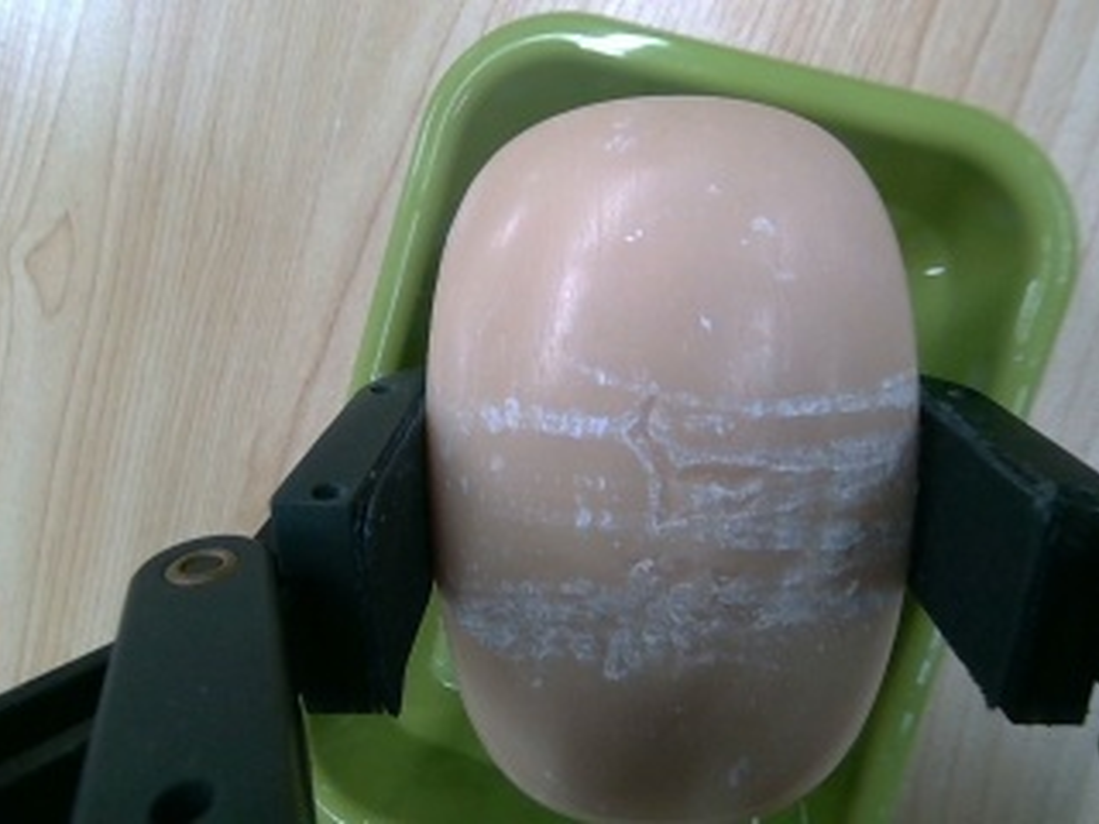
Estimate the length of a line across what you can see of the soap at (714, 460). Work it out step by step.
Physical size ≈ 5.0 cm
Edge pixels: (431, 460), (911, 460)
Size in pixels = 911 - 431 = 480 px
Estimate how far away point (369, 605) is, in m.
0.069
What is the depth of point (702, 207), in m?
0.068
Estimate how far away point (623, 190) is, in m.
0.069
